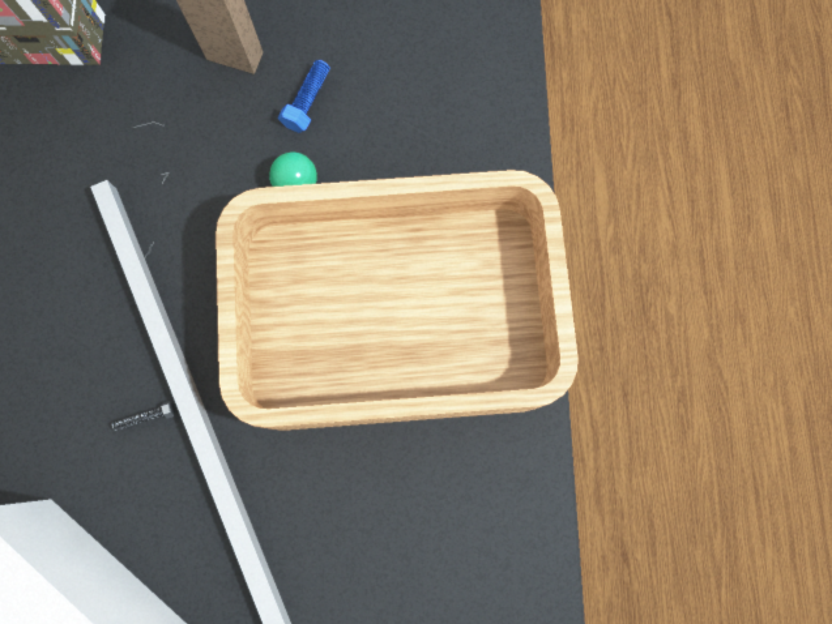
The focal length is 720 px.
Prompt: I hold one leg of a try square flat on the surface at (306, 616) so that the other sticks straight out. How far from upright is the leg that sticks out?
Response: 0°

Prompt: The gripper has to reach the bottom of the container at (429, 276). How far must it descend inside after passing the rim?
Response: 1.4 inches

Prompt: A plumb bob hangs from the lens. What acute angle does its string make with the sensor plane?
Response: 79°

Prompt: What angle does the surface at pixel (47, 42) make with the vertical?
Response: 0°

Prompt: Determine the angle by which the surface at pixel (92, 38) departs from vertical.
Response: 0°

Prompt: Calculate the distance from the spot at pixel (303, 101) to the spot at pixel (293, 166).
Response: 1.9 inches

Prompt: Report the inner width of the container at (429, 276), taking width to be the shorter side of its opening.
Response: 4.1 inches

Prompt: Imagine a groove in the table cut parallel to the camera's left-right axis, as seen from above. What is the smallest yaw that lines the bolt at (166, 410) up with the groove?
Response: 17°

